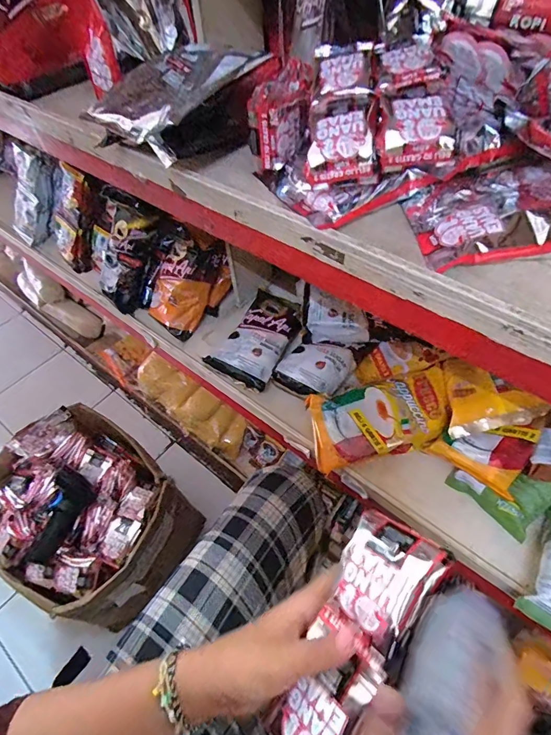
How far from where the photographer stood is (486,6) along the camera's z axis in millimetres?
372

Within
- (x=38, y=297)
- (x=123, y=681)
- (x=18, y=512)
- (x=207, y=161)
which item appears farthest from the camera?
(x=38, y=297)

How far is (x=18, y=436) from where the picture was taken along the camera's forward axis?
0.894 meters

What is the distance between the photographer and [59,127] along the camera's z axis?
0.541m

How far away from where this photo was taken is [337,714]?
243 millimetres

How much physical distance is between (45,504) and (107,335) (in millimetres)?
760

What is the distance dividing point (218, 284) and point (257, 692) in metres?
0.698

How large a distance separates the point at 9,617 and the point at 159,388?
0.674 m

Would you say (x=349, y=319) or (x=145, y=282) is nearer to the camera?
(x=349, y=319)

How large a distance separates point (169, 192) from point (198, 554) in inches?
17.30

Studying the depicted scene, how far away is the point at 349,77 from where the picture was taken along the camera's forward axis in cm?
37.0

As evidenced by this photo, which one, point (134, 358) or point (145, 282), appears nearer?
point (145, 282)

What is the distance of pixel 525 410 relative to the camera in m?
0.530

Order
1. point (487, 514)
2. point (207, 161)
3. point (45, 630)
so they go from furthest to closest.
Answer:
point (45, 630) > point (487, 514) > point (207, 161)

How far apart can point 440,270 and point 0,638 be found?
1301mm

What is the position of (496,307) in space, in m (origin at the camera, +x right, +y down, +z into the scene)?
(0.161, -0.043, 0.298)

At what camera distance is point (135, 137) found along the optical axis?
1.383 ft

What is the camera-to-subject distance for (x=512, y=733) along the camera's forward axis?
0.214m

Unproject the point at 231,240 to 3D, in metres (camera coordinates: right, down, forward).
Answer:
(-0.049, -0.140, 0.452)

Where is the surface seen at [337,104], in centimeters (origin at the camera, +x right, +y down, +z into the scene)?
(5.5, -23.0, 35.9)

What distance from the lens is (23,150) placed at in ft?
3.251

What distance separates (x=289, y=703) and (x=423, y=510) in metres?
0.416

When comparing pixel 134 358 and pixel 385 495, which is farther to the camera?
pixel 134 358
